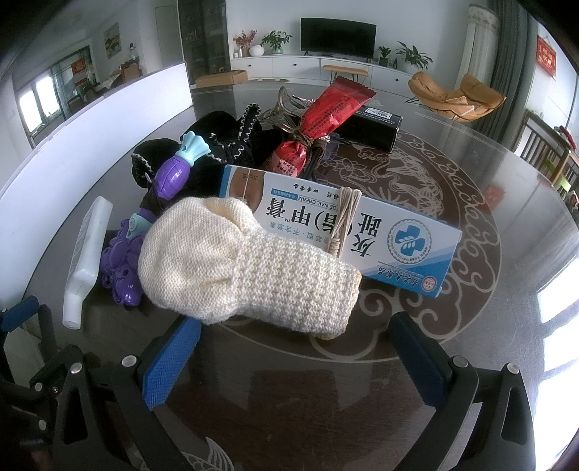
The cream knitted pouch at [246, 268] has a depth from the camera of 90mm.
Between the blue-and-white cream box at [398, 241] and the surface at [317, 87], the distance is 426mm.
The distance from the camera to the red snack packet at [333, 109] is 153mm.
Weighing the surface at [398, 414] against the table at [470, 297] for camera distance, the nearer is the surface at [398, 414].
The camera's distance to the surface at [401, 378] comes out to 103mm.
